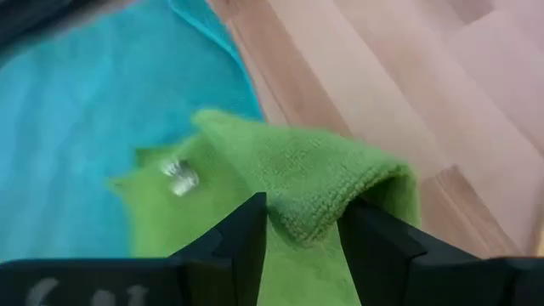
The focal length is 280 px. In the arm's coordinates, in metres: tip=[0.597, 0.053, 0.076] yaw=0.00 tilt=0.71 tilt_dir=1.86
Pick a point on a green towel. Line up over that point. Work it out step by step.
Green towel: pixel (310, 213)
Going straight down, the gripper lands at: (300, 204)
Error right in the image ≈ 0.005 m
Error up in the image ≈ -0.006 m
Image right, in the arm's axes = (cos(yaw), sin(yaw)) = (cos(0.00), sin(0.00)) = (1.000, 0.000)
Image up, in the arm's axes = (-sin(yaw), cos(yaw)) = (0.000, 1.000)
Move = error right × image right + error up × image up = 0.005 × (1.000, 0.000) + (-0.006) × (0.000, 1.000) = (0.005, -0.006) m
Target = tip + move = (0.597, 0.053) + (0.005, -0.006) = (0.602, 0.047) m
Distance to move = √(0.005² + (-0.006)²) = 0.008 m
Lined up already (within 0.02 m)? 0.008 < 0.02, so yes
